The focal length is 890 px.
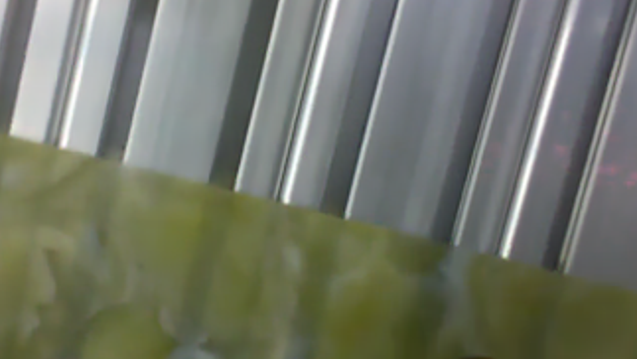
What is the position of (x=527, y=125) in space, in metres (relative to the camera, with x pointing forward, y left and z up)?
(0.308, -0.070, 0.018)

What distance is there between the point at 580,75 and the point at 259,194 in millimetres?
115

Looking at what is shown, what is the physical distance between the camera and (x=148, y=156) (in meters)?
0.296

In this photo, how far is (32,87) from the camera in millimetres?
289

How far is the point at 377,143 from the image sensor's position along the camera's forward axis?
30.3 cm

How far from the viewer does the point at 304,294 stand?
30.7 cm

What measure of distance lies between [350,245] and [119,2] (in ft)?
0.369

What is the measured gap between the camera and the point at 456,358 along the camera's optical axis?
0.315 meters

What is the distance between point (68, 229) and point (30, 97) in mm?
46

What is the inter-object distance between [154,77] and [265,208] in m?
0.058

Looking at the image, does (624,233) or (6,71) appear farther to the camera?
(624,233)

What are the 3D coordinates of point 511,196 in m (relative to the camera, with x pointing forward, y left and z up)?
(0.311, -0.066, -0.006)

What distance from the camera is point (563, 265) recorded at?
0.315 meters

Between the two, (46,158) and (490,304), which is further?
(490,304)

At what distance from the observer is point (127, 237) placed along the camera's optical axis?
0.978 feet

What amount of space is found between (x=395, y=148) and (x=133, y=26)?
0.319 ft

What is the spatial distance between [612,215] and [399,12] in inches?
3.97

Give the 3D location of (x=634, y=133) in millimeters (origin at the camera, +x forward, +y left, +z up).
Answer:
(312, -106, 16)

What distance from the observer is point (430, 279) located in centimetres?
31.0

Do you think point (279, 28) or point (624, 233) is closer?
point (279, 28)

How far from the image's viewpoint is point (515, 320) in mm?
315
